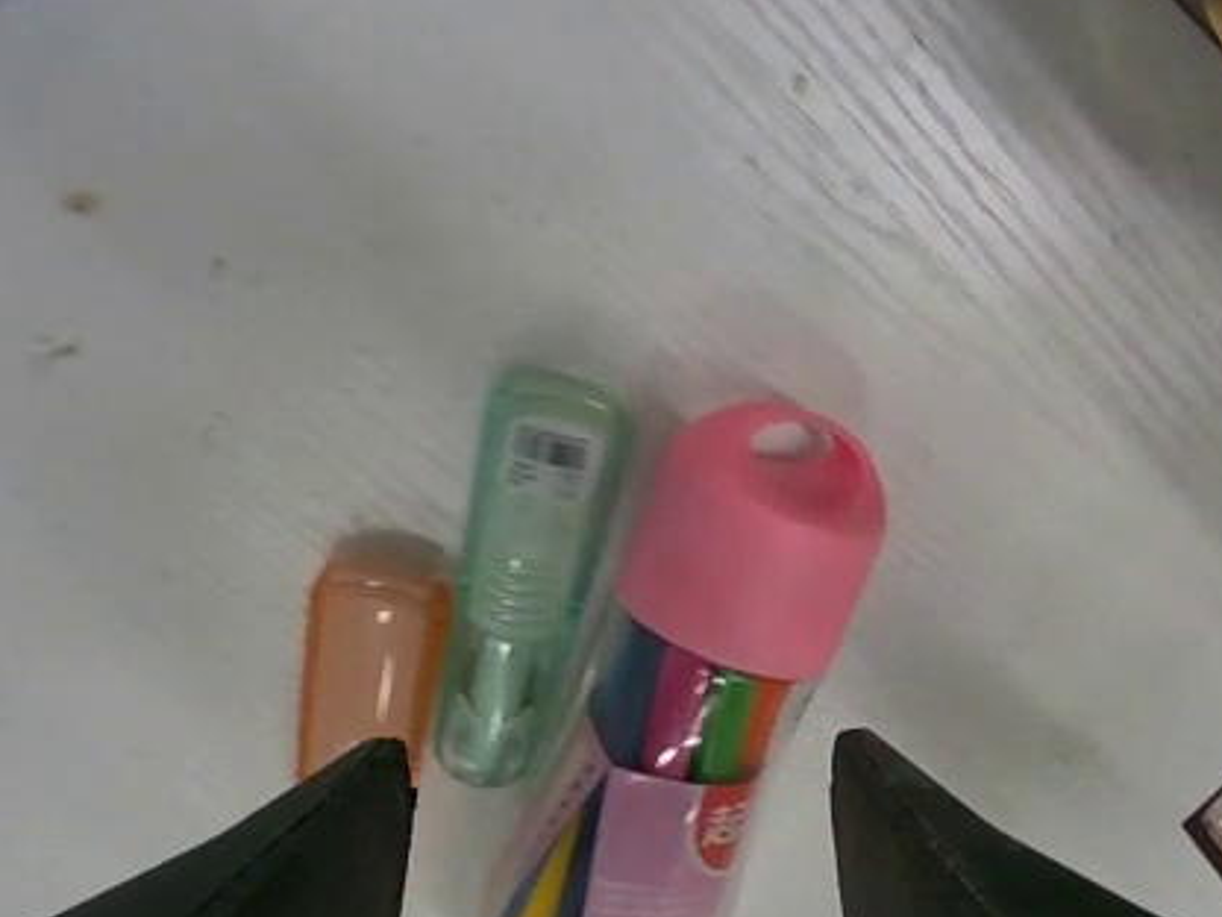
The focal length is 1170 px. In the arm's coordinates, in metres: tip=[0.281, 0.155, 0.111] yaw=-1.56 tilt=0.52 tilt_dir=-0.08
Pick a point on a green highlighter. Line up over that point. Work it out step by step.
Green highlighter: at (553, 445)
Spot straight below the gripper: (615, 598)
Gap right in the picture: about -0.010 m
Gap up in the picture: about 0.025 m
Picture right, in the arm's axes = (cos(yaw), sin(yaw)) = (cos(-1.56), sin(-1.56)) = (0.011, -1.000)
Picture up, in the arm's axes = (-sin(yaw), cos(yaw)) = (1.000, 0.011)
Move = gap right * picture right + gap up * picture up = -0.010 * (0.011, -1.000) + 0.025 * (1.000, 0.011) = (0.025, 0.010) m
Goal = tip + move = (0.281, 0.155) + (0.025, 0.010) = (0.306, 0.165) m
Distance to move = sqrt(0.025^2 + 0.010^2) = 0.027 m
Lined up already (within 0.02 m)? 0.027 >= 0.02, so no
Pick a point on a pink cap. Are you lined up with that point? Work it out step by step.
Pink cap: at (756, 542)
Spot straight below the gripper: (615, 598)
Gap right in the picture: about 0.023 m
Gap up in the picture: about 0.014 m
Picture right, in the arm's axes = (cos(yaw), sin(yaw)) = (cos(-1.56), sin(-1.56)) = (0.011, -1.000)
Picture up, in the arm's axes = (-sin(yaw), cos(yaw)) = (1.000, 0.011)
Move = gap right * picture right + gap up * picture up = 0.023 * (0.011, -1.000) + 0.014 * (1.000, 0.011) = (0.014, -0.023) m
Goal = tip + move = (0.281, 0.155) + (0.014, -0.023) = (0.295, 0.132) m
Distance to move = sqrt(0.014^2 + (-0.023)^2) = 0.027 m
Lined up (within 0.02 m)? 0.027 >= 0.02, so no
